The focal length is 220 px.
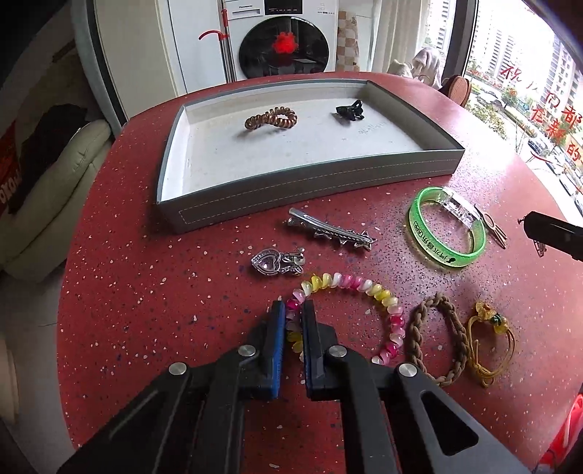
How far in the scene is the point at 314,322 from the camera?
9.9 centimetres

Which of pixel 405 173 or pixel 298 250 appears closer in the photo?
pixel 298 250

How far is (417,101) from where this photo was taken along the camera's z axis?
325 mm

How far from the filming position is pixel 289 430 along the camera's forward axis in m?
0.093

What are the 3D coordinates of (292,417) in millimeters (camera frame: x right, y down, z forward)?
(-1, 91, 97)

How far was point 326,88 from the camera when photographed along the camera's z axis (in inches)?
10.86

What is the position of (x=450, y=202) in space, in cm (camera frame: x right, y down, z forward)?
(14.1, -4.2, 16.4)

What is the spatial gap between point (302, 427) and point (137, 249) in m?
0.180

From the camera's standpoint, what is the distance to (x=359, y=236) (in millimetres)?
148

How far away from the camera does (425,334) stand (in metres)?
0.117

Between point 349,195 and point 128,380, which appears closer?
point 128,380

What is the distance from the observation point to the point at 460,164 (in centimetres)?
21.3

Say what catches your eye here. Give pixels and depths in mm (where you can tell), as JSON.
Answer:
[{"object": "green bangle", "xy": [446, 231]}, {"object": "silver heart pendant", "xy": [271, 263], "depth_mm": 142}, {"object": "brown spiral hair tie", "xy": [271, 119]}, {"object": "braided tan tie", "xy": [435, 345]}, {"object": "yellow cord tie", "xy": [491, 337]}, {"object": "spiked silver clip", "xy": [329, 233], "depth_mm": 151}]

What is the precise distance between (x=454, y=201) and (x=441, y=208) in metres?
0.015

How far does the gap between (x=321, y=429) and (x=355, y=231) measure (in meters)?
0.133

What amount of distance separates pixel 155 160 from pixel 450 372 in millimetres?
353

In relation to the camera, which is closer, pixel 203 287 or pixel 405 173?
pixel 203 287

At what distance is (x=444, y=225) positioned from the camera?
0.532 feet
